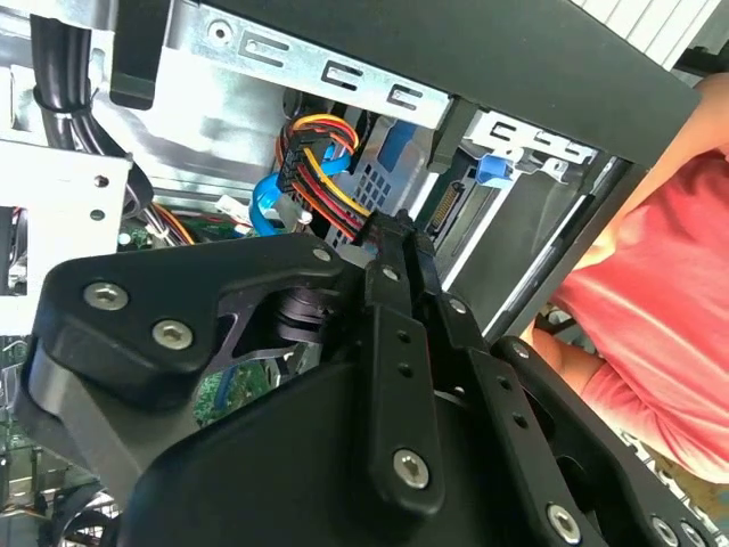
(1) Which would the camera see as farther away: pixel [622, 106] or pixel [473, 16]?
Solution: Pixel [622, 106]
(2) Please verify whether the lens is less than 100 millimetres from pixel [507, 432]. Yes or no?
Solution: Yes
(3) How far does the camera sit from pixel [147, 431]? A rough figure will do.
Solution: 65 millimetres
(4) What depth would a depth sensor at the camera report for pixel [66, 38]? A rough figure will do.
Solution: 107 millimetres
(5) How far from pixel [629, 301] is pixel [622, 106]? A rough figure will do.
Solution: 577 millimetres
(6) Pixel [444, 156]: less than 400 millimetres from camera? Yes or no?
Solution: Yes
